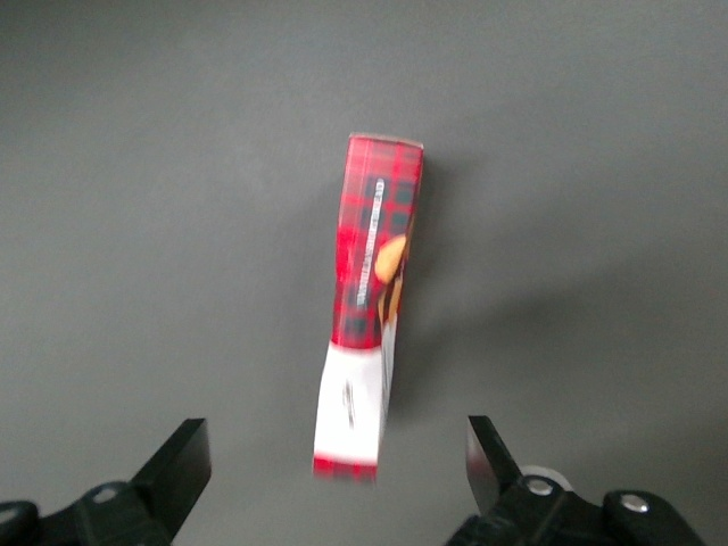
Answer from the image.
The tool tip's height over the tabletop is 0.189 m.
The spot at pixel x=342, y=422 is 0.095 m above the tabletop.
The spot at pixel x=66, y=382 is 0.000 m above the tabletop.
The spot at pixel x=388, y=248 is 0.104 m above the tabletop.
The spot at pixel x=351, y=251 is 0.107 m above the tabletop.
